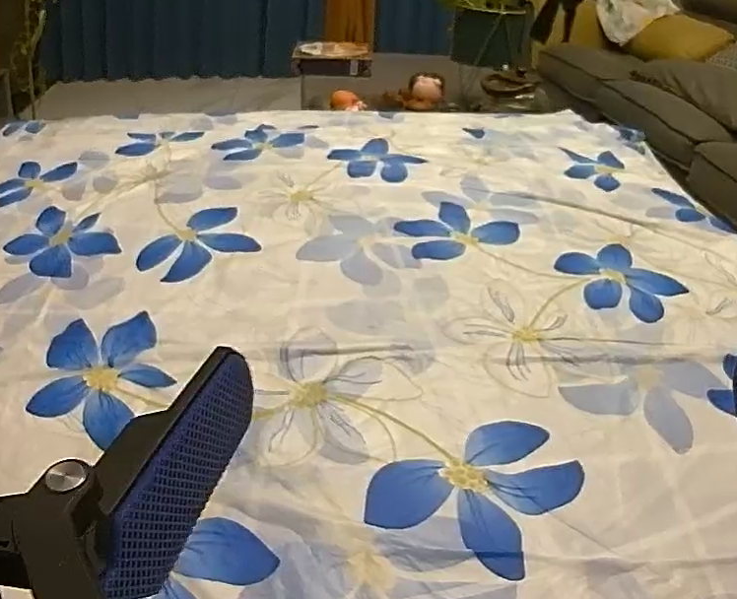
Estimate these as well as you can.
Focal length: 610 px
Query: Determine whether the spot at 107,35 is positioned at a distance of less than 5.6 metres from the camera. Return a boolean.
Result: true
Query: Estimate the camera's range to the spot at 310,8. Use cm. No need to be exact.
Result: 303 centimetres
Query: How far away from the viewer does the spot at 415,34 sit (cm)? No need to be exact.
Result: 319 centimetres
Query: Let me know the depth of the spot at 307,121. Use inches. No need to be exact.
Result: 27 inches
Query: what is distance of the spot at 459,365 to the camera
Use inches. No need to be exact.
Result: 14 inches
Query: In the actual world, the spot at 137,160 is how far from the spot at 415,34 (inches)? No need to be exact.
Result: 118 inches
